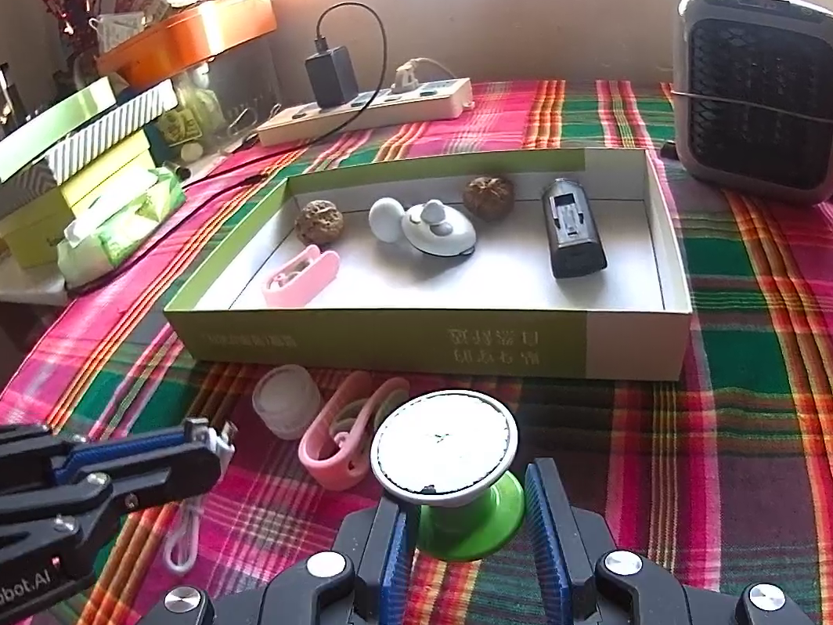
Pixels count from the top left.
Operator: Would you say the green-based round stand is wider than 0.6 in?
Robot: Yes
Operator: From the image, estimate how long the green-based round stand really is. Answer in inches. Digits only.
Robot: 1.7
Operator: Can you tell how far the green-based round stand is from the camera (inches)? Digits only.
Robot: 4.0
